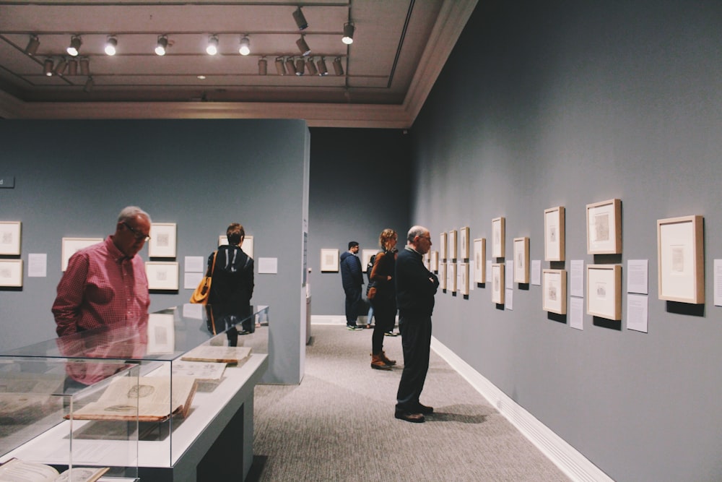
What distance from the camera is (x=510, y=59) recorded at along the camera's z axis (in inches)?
182

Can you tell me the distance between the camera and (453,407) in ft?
15.7

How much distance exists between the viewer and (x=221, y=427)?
2.08 meters

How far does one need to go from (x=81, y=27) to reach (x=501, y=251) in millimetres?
7228

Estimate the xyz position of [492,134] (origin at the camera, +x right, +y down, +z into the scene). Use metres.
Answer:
(1.37, -1.11, 5.09)

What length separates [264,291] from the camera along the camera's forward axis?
228 inches

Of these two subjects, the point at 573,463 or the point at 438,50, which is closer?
the point at 573,463

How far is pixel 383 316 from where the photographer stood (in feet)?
20.1

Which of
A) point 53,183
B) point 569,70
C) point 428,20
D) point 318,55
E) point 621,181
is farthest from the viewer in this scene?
point 318,55

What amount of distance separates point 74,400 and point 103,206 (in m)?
5.23

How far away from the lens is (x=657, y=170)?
2.50 m

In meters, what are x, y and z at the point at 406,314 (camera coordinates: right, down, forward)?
(0.41, 0.66, 4.36)

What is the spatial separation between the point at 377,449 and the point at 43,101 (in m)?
11.2

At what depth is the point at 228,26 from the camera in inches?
296

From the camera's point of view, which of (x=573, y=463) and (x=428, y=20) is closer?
(x=573, y=463)

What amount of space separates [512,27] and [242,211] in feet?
11.5

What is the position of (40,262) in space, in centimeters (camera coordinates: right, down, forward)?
(-386, 26, 591)

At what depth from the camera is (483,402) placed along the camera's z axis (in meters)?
5.00

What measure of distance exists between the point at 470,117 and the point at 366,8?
241cm

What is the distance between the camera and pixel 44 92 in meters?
10.7

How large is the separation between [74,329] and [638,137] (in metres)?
3.27

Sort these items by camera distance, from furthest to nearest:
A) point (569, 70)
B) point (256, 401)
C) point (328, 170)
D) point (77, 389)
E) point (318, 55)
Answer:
point (328, 170)
point (318, 55)
point (256, 401)
point (569, 70)
point (77, 389)
